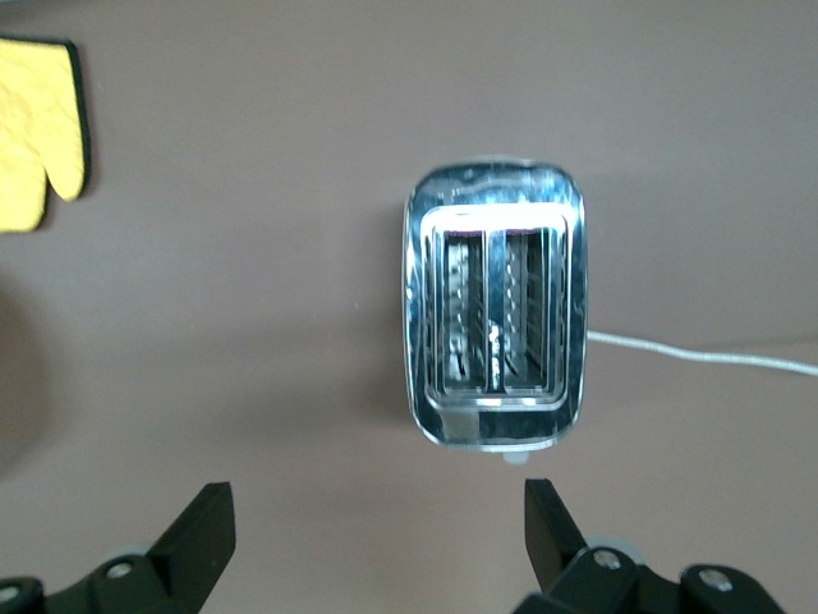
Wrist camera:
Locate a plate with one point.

I don't see any plate in this image.

